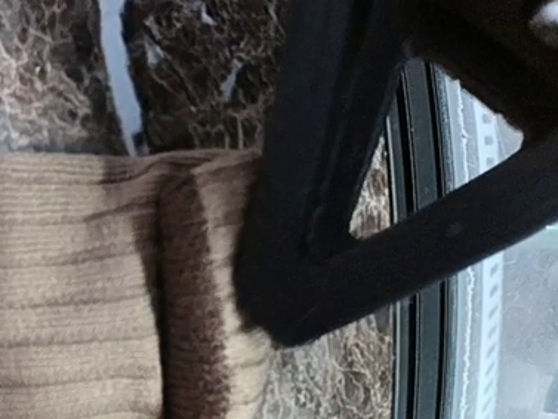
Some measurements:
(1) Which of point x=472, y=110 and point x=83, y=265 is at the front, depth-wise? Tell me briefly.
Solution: It looks like point x=83, y=265 is nearer.
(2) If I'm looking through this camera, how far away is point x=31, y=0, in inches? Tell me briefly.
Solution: About 3in.
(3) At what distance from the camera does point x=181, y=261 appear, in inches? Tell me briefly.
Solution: Estimated at 3in.
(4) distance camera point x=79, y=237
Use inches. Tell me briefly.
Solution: Around 3in.
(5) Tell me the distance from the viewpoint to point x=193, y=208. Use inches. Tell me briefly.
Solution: The camera is 3in from point x=193, y=208.
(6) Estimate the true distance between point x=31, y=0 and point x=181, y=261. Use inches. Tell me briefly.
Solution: I get 2in.
